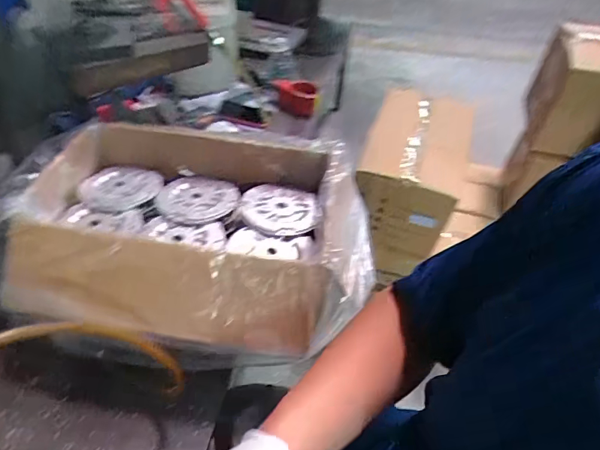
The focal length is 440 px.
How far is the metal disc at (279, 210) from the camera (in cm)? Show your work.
Edge pixels: (240, 203), (318, 220)
Real size ≈ 13.4 cm
Size in pixels = √((318 - 240)² + (220 - 203)²) = 80 px
Depth = focal length × real size / size in pixels = 440 × 13.4 / 80 = 73.7 cm
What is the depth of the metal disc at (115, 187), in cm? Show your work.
Edge pixels: (78, 186), (163, 186)
Real size ≈ 15.1 cm
Size in pixels = 163 - 78 = 85 px
Depth = focal length × real size / size in pixels = 440 × 15.1 / 85 = 78.2 cm
